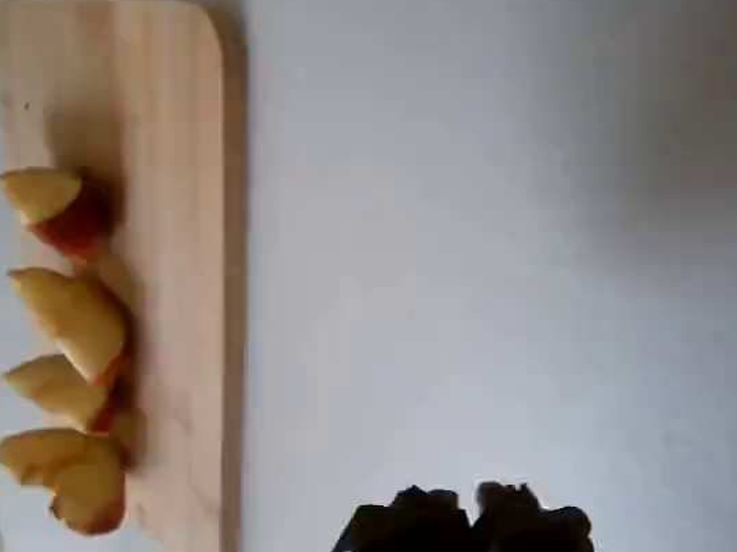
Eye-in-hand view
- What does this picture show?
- Red-skinned pieces of cut fruit, which look like apple, lie on a light wooden board on a whitish surface, with your dark gripper tips at the bottom edge.
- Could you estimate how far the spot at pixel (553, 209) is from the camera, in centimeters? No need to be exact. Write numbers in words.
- Eleven centimetres
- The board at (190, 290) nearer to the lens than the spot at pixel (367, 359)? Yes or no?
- No
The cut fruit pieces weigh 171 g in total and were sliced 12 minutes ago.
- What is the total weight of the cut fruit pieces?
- The cut fruit pieces weigh 171 g in total.
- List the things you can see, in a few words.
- Wooden board, cut fruit pieces, white surface, dark gripper tips
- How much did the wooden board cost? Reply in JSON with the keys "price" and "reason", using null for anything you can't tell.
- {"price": null, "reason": "The price can't be told from the photo."}
